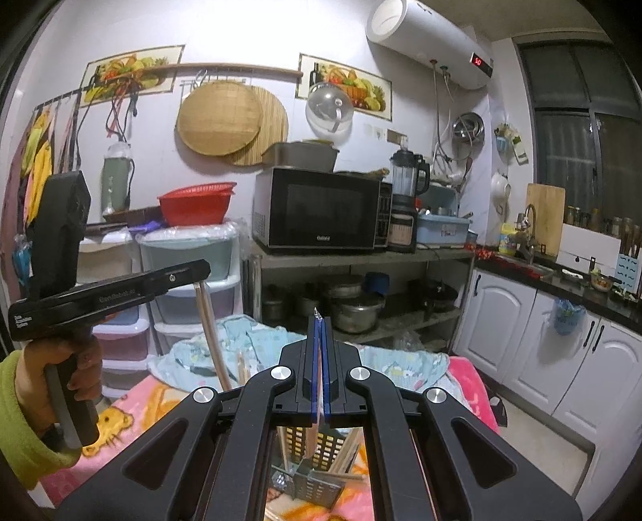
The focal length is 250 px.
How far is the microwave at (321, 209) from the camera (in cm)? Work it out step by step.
Real span ~ 26.2 cm
Edge pixels: (318, 250), (325, 172)
Apparent span = sqrt((325 - 318)**2 + (250 - 172)**2) = 78 px
Depth = focal length * real span / apparent span = 250 * 26.2 / 78 = 84.0 cm
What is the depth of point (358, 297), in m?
1.056
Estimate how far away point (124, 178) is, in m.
0.769
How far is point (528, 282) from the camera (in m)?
0.895
